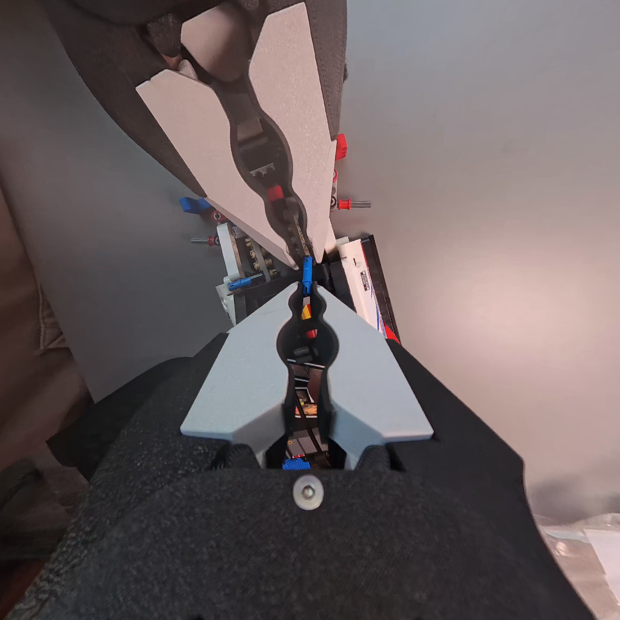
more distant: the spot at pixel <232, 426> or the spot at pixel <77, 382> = the spot at pixel <77, 382>
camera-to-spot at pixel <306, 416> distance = 17.6 cm
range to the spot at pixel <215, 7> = 9.2 cm
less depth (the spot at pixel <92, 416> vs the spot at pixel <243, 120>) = the spot at pixel <243, 120>
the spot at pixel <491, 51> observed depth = 16.3 cm
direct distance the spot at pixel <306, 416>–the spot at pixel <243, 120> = 20.0 cm
